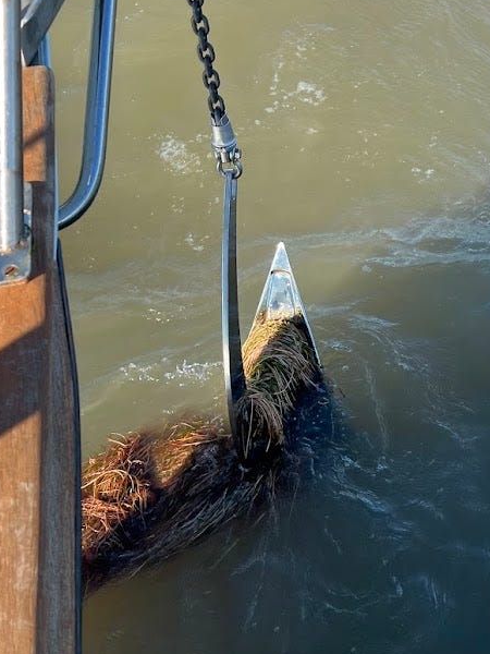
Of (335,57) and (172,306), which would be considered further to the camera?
(335,57)

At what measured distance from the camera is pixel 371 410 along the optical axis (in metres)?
4.41

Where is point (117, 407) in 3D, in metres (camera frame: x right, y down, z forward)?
(-0.52, 0.32, 4.54)

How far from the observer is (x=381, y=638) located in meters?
3.67

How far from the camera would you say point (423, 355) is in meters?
4.65

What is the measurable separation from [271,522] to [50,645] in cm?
249

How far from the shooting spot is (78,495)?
1823 millimetres

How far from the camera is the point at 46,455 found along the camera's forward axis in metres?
1.70

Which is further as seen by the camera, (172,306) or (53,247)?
(172,306)

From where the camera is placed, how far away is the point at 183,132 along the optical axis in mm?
5827

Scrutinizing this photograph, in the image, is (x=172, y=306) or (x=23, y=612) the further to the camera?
(x=172, y=306)

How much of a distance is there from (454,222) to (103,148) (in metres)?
3.31

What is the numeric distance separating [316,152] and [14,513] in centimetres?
436

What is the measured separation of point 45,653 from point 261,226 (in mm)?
4015

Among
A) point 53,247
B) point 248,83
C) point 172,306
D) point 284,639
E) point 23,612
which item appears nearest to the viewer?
point 23,612

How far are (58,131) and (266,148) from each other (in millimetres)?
1127

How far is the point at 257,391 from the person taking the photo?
4.11 metres

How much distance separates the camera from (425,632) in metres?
3.67

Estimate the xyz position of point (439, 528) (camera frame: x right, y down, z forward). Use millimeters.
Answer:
(704, 726, 3979)

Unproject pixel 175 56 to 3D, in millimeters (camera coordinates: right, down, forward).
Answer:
(-390, -1534, 6244)

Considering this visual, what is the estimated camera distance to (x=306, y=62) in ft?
20.5

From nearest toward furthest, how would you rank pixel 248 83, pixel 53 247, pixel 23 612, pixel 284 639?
pixel 23 612 → pixel 53 247 → pixel 284 639 → pixel 248 83

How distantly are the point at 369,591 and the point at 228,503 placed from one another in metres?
0.60
